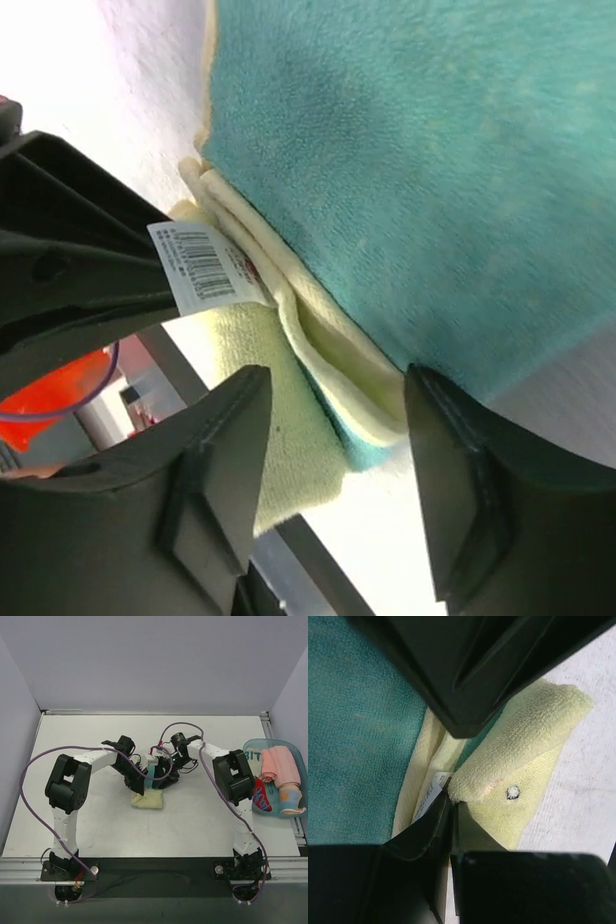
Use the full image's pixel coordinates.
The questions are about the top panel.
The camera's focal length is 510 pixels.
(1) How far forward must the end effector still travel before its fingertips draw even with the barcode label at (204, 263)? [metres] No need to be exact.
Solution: 0.03 metres or so.
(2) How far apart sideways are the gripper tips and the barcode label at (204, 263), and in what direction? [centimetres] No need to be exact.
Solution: I'd say 4 centimetres to the left.
